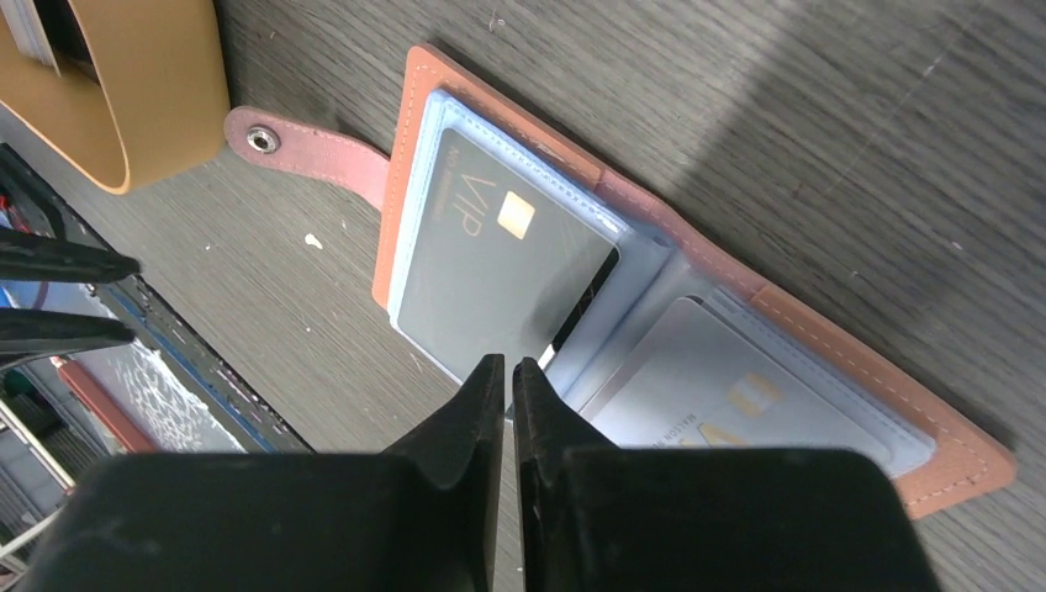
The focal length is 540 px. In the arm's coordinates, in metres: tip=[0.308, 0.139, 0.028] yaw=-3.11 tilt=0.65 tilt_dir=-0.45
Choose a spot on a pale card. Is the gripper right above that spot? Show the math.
Pale card: at (729, 395)
Going straight down, the gripper lands at: (526, 347)
Offset right in the image ≈ 0.057 m
Offset up in the image ≈ 0.011 m, after correcting for the viewing angle (in raw pixels, the point is below the landing spot)
Image right, in the arm's axes = (cos(yaw), sin(yaw)) = (cos(-3.11), sin(-3.11)) = (-1.000, -0.032)
Image up, in the arm's axes = (-sin(yaw), cos(yaw)) = (0.032, -1.000)
Move = offset right × image right + offset up × image up = 0.057 × (-1.000, -0.032) + 0.011 × (0.032, -1.000) = (-0.057, -0.013) m
New position = tip + move = (0.308, 0.139) + (-0.057, -0.013) = (0.251, 0.126) m
Length of the move = √((-0.057)² + (-0.013)²) = 0.058 m
Lined up (within 0.02 m)? 0.058 ≥ 0.02, so no
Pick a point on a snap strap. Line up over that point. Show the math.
Snap strap: at (315, 144)
Going straight down, the gripper lands at: (526, 347)
Offset right in the image ≈ -0.080 m
Offset up in the image ≈ 0.046 m
Image right, in the arm's axes = (cos(yaw), sin(yaw)) = (cos(-3.11), sin(-3.11)) = (-1.000, -0.032)
Image up, in the arm's axes = (-sin(yaw), cos(yaw)) = (0.032, -1.000)
Move = offset right × image right + offset up × image up = -0.080 × (-1.000, -0.032) + 0.046 × (0.032, -1.000) = (0.081, -0.043) m
New position = tip + move = (0.308, 0.139) + (0.081, -0.043) = (0.389, 0.096) m
Length of the move = √(0.081² + (-0.043)²) = 0.092 m
Lined up already (within 0.02 m)? 0.092 ≥ 0.02, so no
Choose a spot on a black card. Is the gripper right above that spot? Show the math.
Black card: at (494, 265)
Going straight down, the gripper lands at: (526, 347)
Offset right in the image ≈ -0.010 m
Offset up in the image ≈ 0.024 m
Image right, in the arm's axes = (cos(yaw), sin(yaw)) = (cos(-3.11), sin(-3.11)) = (-1.000, -0.032)
Image up, in the arm's axes = (-sin(yaw), cos(yaw)) = (0.032, -1.000)
Move = offset right × image right + offset up × image up = -0.010 × (-1.000, -0.032) + 0.024 × (0.032, -1.000) = (0.011, -0.024) m
New position = tip + move = (0.308, 0.139) + (0.011, -0.024) = (0.319, 0.115) m
Length of the move = √(0.011² + (-0.024)²) = 0.026 m
Lined up (within 0.02 m)? 0.026 ≥ 0.02, so no
